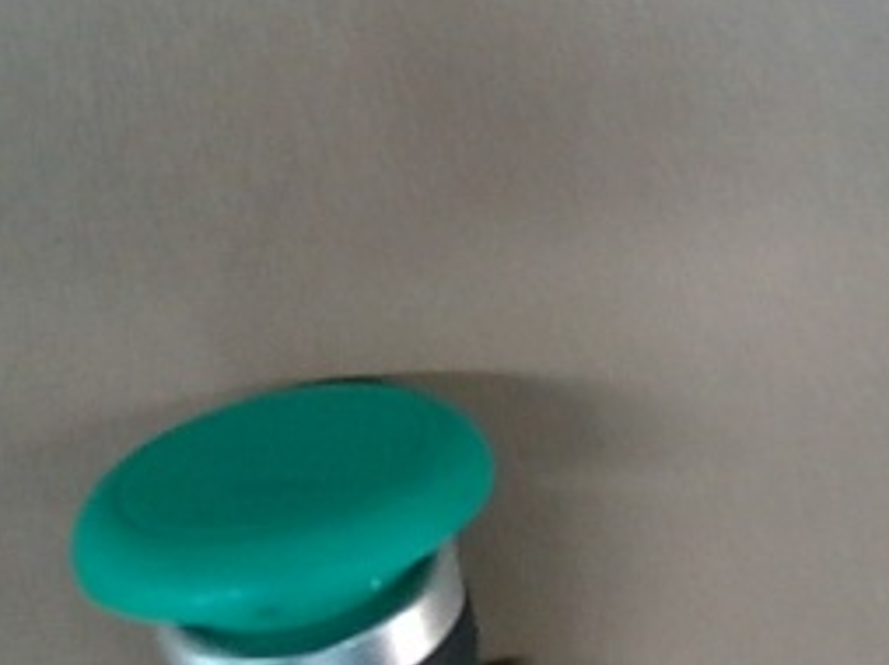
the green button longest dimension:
1.5 inches.
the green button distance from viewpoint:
4.6 inches.
